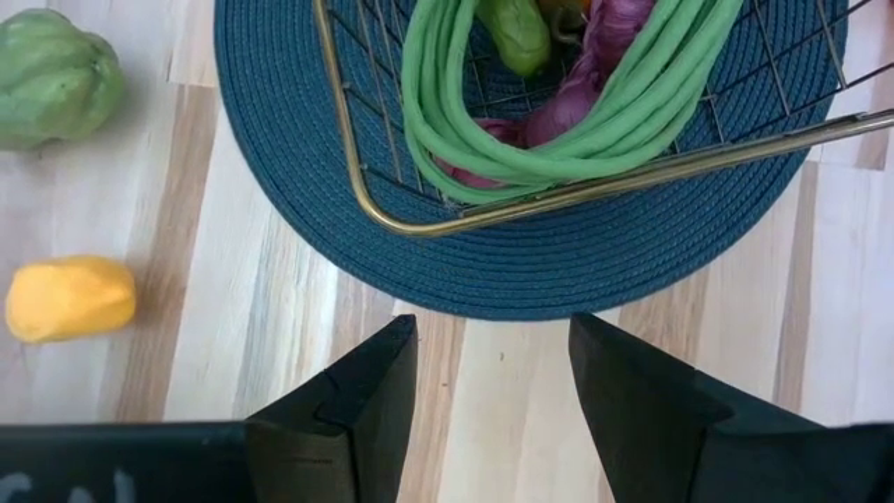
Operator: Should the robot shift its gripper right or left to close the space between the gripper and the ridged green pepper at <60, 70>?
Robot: Left
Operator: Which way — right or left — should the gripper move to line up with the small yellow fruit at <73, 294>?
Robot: Left
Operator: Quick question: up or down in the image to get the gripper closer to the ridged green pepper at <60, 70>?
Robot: Up
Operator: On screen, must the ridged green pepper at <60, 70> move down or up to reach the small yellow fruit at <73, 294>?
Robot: Down
